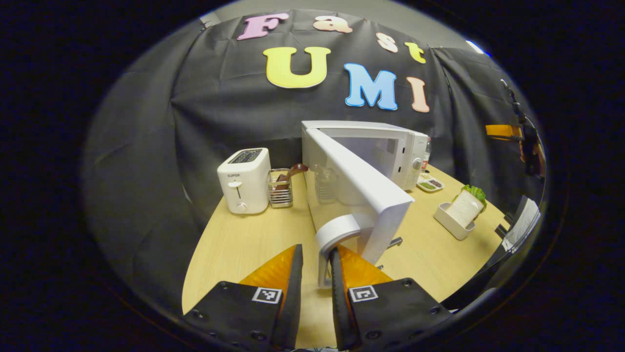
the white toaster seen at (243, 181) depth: 39 cm.
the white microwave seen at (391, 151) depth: 54 cm.
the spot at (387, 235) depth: 12 cm.
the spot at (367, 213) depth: 11 cm.
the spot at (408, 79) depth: 68 cm.
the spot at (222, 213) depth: 44 cm.
